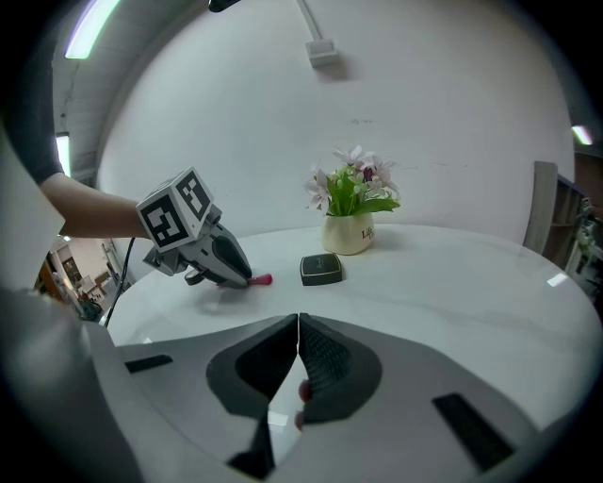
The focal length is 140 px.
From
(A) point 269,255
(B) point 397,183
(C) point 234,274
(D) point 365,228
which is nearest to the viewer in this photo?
(C) point 234,274

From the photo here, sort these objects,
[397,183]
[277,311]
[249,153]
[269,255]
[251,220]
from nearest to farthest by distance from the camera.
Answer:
1. [277,311]
2. [269,255]
3. [397,183]
4. [249,153]
5. [251,220]

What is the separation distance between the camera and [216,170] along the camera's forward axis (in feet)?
1.59

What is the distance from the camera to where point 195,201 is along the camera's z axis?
14.4 centimetres

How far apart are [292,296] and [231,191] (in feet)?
1.62

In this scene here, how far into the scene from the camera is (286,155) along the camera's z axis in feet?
1.36

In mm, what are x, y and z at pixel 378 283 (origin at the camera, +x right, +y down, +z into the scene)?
(111, 59, 185)

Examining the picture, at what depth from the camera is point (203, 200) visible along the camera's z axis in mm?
161

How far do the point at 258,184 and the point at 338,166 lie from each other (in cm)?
27.8

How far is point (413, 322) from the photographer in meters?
0.12

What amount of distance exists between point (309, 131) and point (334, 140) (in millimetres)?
79

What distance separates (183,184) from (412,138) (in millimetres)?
553

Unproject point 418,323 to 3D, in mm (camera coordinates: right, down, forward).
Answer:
(125, 85, 113)

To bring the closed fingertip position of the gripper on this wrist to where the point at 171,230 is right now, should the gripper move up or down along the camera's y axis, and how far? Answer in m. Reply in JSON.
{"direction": "up", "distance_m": 0.066}

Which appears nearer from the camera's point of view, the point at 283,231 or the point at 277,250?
the point at 277,250

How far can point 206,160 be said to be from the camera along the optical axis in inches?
18.72

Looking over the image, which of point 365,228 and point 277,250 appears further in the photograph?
point 277,250

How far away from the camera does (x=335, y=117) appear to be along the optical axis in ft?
1.10

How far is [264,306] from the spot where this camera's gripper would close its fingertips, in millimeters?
97

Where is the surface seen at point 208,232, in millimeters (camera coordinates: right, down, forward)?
(-138, -15, 193)

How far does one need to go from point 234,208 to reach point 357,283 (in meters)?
0.53

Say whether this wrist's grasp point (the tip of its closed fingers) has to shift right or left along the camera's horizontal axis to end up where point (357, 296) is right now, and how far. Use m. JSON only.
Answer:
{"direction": "right", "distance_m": 0.081}

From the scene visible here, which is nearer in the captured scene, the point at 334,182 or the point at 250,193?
the point at 334,182

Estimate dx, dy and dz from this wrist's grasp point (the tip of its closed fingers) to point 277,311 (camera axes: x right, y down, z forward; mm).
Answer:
(-23, 37, 66)

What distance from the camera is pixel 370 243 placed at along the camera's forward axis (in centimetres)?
28.7

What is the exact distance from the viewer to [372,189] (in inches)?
7.94

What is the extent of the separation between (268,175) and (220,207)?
10.27 inches
